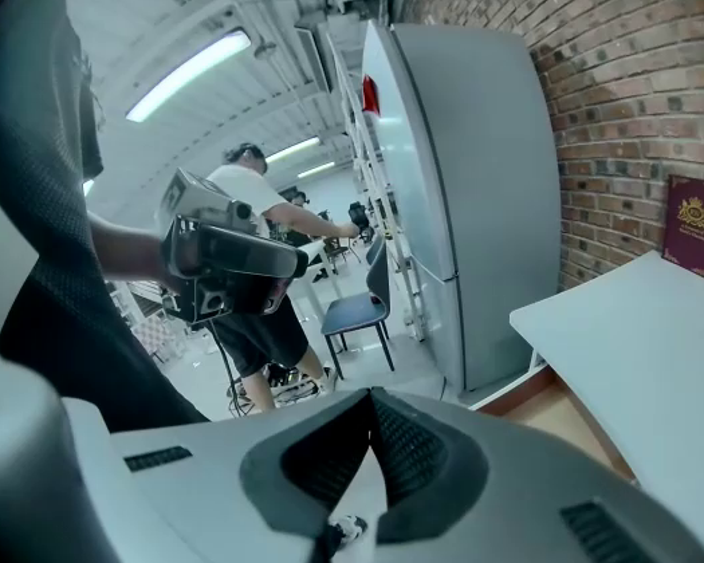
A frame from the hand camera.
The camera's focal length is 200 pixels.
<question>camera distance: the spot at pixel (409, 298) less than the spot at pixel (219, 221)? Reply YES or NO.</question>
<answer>NO</answer>
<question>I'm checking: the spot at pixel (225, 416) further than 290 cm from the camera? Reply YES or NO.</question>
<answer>NO</answer>
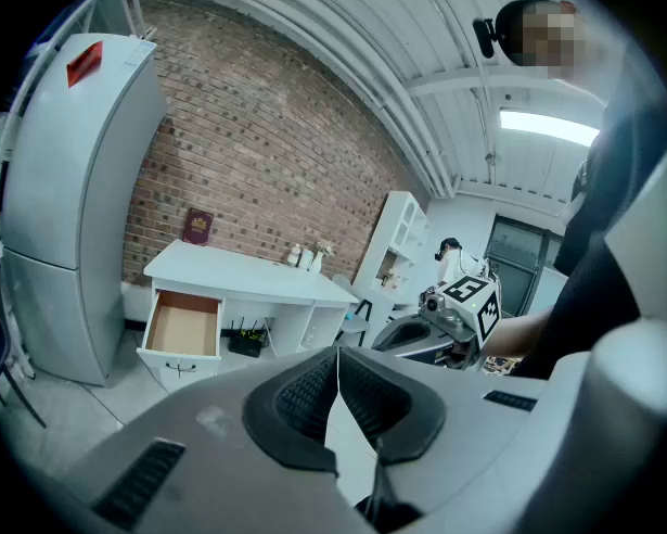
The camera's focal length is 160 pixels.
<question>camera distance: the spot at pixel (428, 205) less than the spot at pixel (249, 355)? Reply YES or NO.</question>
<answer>NO</answer>
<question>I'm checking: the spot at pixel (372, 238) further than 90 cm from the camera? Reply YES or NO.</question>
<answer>YES</answer>
